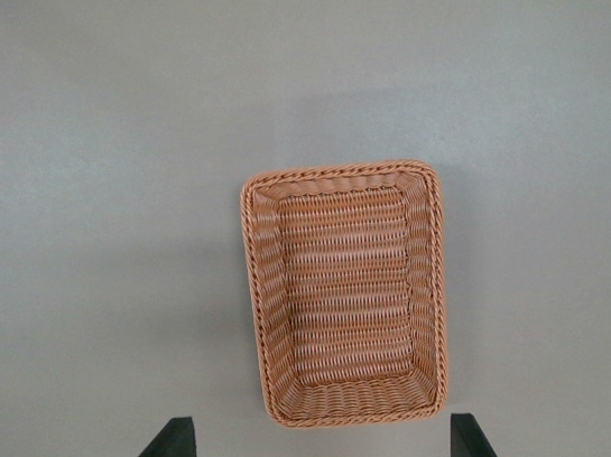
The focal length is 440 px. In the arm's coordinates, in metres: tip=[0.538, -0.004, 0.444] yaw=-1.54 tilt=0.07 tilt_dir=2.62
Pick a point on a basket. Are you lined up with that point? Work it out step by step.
Basket: pixel (252, 286)
Spot straight below the gripper: (353, 251)
Offset right in the picture: about -0.125 m
Offset up in the picture: about -0.033 m
Picture right, in the arm's axes = (cos(yaw), sin(yaw)) = (cos(-1.54), sin(-1.54)) = (0.031, -1.000)
Picture up, in the arm's axes = (-sin(yaw), cos(yaw)) = (1.000, 0.031)
Move = offset right * picture right + offset up * picture up = -0.125 * (0.031, -1.000) + (-0.033) * (1.000, 0.031) = (-0.037, 0.124) m
New position = tip + move = (0.538, -0.004) + (-0.037, 0.124) = (0.501, 0.120) m
Distance to move = sqrt((-0.037)^2 + 0.124^2) = 0.129 m
Lined up (within 0.02 m)? 0.129 >= 0.02, so no
